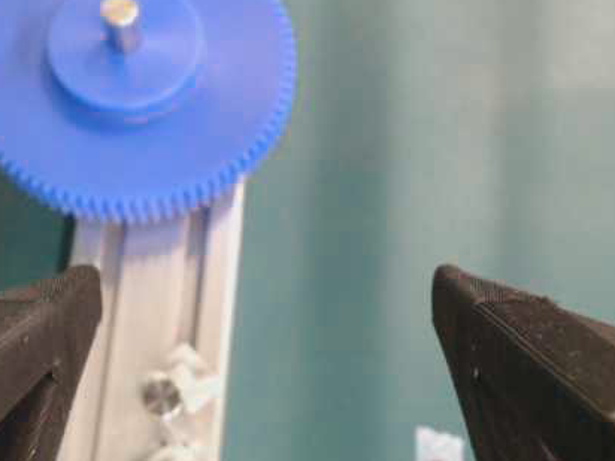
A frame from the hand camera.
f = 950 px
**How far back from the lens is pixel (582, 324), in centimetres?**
approx. 12.7 cm

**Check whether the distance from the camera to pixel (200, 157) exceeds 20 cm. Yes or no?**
yes

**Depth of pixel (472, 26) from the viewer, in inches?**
approx. 16.4 in

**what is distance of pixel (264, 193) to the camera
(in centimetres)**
approx. 38.0 cm

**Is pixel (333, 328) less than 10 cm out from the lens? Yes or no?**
no

